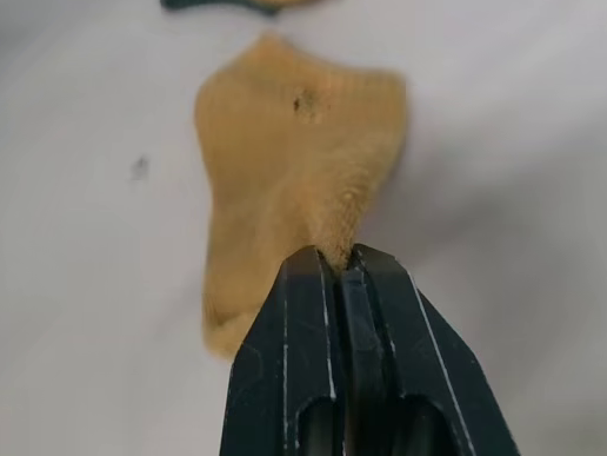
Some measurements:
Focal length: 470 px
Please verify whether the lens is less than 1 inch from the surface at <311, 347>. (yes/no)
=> no
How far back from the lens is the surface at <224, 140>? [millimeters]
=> ~184 millimeters
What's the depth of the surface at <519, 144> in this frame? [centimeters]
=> ~18.1 centimeters
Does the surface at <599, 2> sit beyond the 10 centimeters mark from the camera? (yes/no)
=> yes
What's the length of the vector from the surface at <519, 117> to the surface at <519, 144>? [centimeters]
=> ~1.3 centimeters
